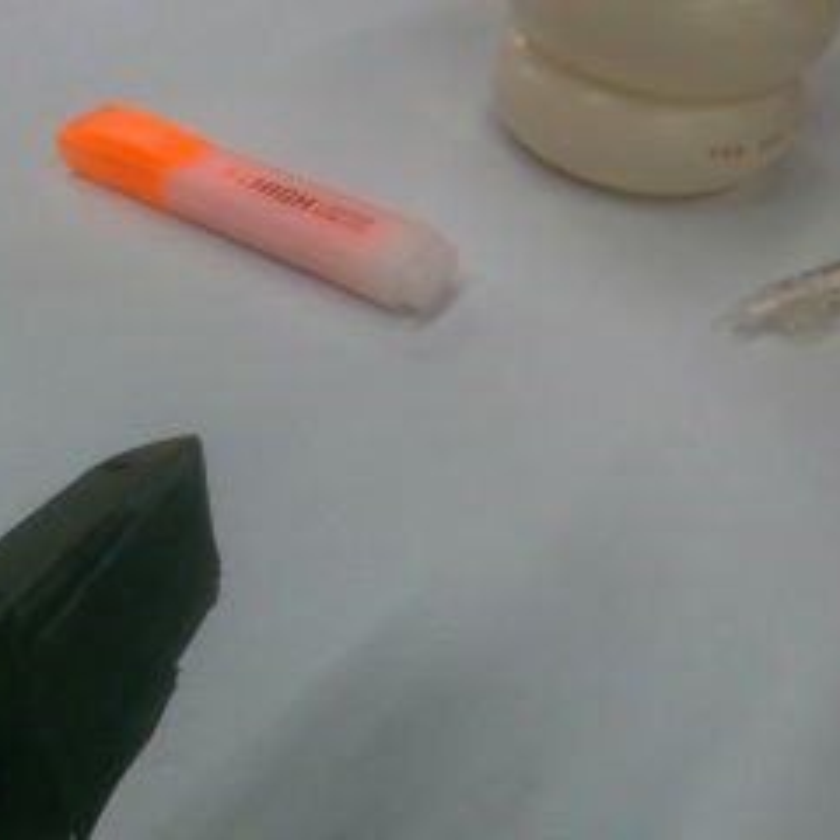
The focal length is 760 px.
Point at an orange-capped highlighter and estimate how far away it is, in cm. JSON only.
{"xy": [320, 229], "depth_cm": 19.4}
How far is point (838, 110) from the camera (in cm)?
29.2
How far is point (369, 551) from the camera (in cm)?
15.1
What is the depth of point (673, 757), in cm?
13.0
